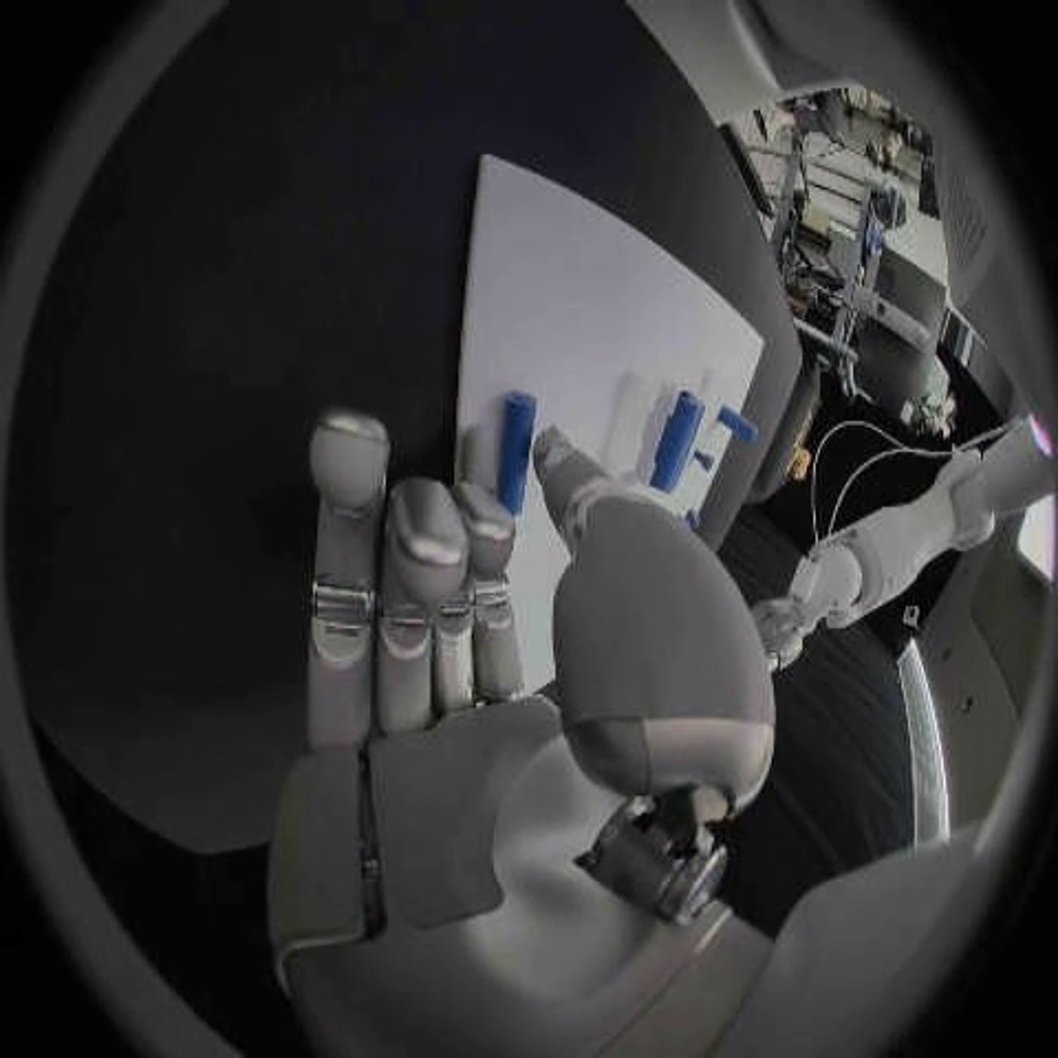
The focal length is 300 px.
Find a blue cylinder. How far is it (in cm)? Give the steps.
Location: (677, 439)
Edges: (658, 489), (693, 398)
Span in the image = sqrt((693 - 658)^2 + (489 - 398)^2) = 97 px
Physical span ≈ 6.3 cm
Depth = focal length * physical span / span in the image = 300 * 6.3 / 97 = 19.5 cm
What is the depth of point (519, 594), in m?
0.219
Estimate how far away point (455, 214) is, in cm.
8.8
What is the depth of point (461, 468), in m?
0.145
